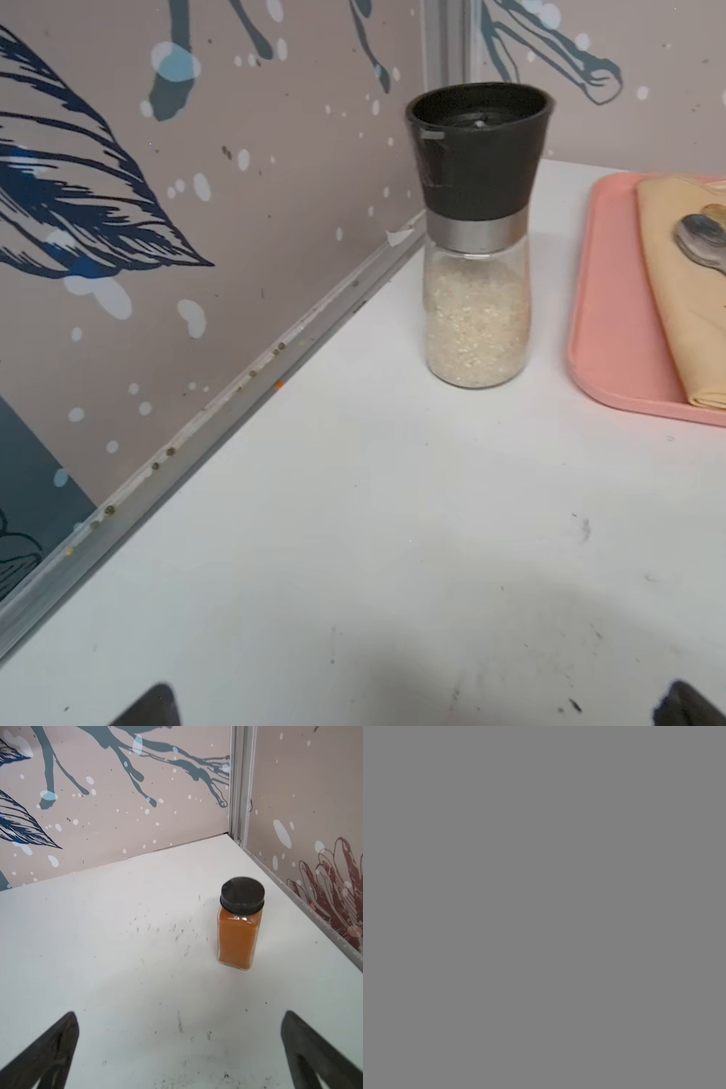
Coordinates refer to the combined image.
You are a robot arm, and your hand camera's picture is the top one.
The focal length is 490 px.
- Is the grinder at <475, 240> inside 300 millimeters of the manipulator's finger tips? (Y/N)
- Y.
